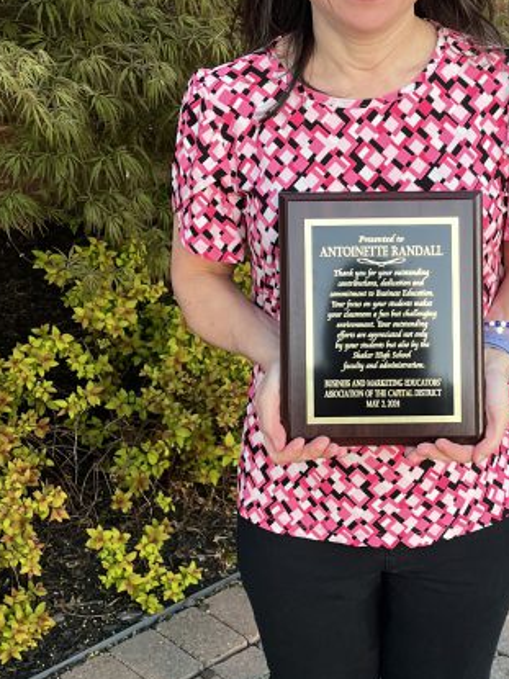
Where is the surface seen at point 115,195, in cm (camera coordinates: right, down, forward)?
(-35, -36, 313)

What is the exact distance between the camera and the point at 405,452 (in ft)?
5.83

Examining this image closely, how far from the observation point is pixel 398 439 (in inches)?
65.1

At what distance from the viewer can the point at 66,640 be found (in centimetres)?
337

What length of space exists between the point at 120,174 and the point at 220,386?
912 millimetres

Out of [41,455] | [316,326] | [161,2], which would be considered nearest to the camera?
[316,326]

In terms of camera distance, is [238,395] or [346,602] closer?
[346,602]

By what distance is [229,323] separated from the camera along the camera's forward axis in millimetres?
1890

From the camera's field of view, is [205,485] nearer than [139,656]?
No

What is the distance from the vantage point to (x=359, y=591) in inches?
73.6

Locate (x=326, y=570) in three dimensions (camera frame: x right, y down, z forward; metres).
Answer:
(0.11, 0.35, 1.86)

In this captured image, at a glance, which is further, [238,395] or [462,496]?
[238,395]

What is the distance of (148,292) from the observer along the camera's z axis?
3709mm

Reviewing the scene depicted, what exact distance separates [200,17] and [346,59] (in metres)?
1.32

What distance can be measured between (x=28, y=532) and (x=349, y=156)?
1855 mm

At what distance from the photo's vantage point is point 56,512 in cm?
360

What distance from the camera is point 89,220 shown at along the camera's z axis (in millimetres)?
3084

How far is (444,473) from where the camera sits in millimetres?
1803

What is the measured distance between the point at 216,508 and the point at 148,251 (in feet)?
2.85

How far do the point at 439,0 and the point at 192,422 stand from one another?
2029mm

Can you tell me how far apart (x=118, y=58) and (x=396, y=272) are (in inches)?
58.4

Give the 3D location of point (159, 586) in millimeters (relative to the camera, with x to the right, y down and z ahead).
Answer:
(-264, 702, 3537)

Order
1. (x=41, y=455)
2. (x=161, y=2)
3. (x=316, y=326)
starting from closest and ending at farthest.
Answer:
(x=316, y=326) → (x=161, y=2) → (x=41, y=455)
